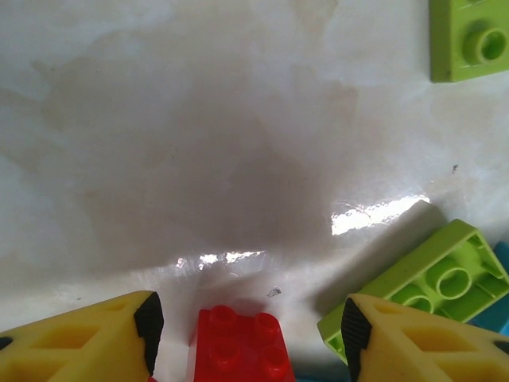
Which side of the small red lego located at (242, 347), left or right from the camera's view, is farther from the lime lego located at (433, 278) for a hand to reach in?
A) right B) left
B)

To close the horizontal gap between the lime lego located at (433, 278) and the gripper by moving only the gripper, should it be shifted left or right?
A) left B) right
B)

